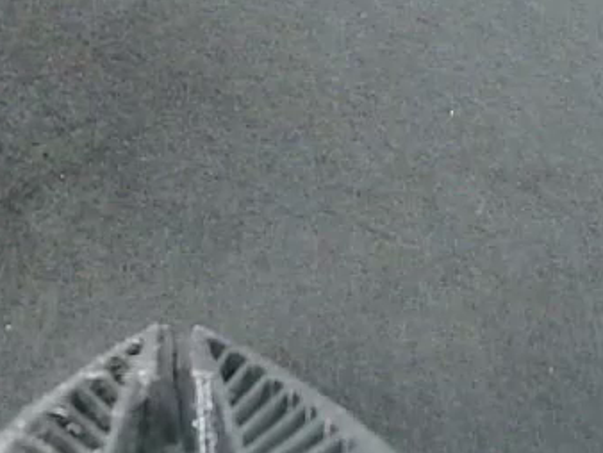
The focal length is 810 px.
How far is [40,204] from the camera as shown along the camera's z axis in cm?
18.1

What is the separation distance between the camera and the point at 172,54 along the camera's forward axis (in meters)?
0.210

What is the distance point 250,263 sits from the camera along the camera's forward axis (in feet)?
0.623

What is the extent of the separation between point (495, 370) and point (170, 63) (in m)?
0.111

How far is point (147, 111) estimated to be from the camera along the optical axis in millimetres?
200

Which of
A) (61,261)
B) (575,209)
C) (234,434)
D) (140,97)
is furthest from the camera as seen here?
(575,209)

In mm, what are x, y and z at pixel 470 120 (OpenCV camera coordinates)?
(46, -29, 229)

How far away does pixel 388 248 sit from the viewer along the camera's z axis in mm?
203

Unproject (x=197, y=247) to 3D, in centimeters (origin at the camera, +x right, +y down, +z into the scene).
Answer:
(-2.4, 0.5, 18.8)

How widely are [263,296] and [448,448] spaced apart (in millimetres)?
53

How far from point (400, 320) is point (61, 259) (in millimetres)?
80

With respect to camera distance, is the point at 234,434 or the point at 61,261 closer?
the point at 234,434

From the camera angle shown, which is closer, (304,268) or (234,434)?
(234,434)

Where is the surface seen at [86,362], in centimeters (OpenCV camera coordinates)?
(-4.5, 2.9, 16.8)

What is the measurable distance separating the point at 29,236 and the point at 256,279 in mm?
52

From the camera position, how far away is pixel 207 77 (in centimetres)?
21.0

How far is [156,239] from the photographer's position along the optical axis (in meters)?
0.185

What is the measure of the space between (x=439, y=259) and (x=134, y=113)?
8.4 cm

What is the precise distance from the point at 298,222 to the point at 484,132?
6.4 centimetres

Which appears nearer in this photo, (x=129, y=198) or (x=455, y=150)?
(x=129, y=198)

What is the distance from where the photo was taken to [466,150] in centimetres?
22.4

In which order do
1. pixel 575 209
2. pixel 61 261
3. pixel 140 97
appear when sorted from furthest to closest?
pixel 575 209 > pixel 140 97 > pixel 61 261

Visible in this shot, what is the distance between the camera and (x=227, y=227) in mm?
192
